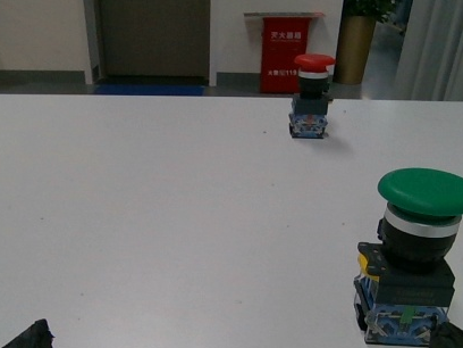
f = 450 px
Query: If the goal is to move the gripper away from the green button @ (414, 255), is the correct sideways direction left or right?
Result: left
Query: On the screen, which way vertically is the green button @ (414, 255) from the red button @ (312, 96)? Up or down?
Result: down
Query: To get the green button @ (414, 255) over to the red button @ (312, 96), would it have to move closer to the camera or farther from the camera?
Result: farther
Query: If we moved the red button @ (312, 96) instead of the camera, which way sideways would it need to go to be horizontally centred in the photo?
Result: left
